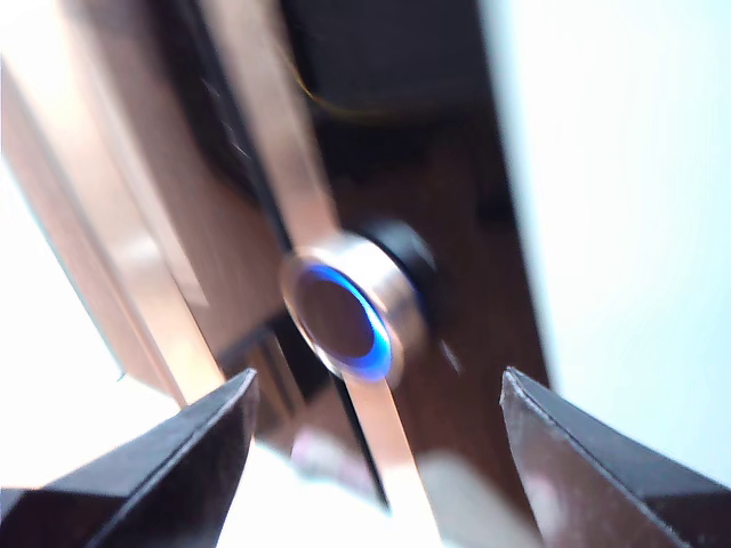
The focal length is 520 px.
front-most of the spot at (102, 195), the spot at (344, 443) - the spot at (102, 195)
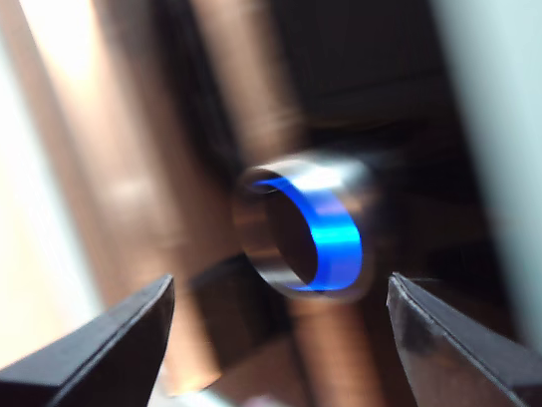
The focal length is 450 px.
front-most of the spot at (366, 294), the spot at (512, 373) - the spot at (512, 373)
